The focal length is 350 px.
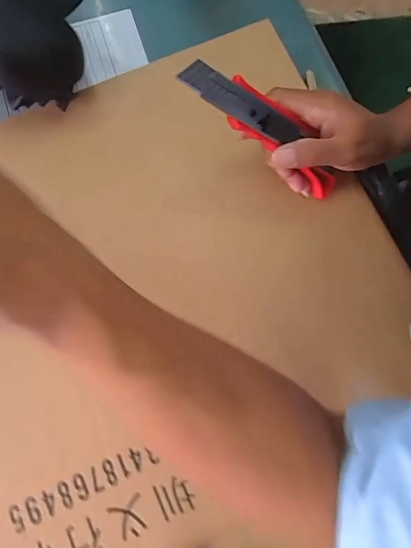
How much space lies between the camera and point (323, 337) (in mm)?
309

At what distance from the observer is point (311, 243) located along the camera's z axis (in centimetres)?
32.5

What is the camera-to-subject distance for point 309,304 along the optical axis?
12.64 inches

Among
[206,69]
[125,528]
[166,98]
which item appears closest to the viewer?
[206,69]

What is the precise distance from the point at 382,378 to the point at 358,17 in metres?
0.58

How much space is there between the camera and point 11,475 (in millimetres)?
281

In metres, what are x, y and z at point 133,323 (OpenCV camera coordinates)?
(-0.027, 0.018, 0.133)

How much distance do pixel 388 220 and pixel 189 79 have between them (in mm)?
219

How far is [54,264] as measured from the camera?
11.1 centimetres

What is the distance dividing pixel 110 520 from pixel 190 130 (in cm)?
33.7

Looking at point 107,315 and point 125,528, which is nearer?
point 107,315

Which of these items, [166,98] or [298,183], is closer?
[298,183]

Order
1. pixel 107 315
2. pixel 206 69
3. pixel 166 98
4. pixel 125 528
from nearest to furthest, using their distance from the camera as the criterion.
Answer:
1. pixel 107 315
2. pixel 206 69
3. pixel 125 528
4. pixel 166 98

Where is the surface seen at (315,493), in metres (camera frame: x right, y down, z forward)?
(0.052, 0.102, 0.172)

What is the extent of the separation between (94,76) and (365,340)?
370 millimetres

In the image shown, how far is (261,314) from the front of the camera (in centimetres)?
32.5

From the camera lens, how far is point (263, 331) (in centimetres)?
32.0

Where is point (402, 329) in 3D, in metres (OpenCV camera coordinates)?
(0.162, 0.044, 0.292)

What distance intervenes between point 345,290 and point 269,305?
68 mm

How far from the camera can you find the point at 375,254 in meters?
0.31

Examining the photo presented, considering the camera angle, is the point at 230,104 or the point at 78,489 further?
the point at 78,489

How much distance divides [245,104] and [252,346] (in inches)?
7.82

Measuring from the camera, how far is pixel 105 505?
0.922 feet
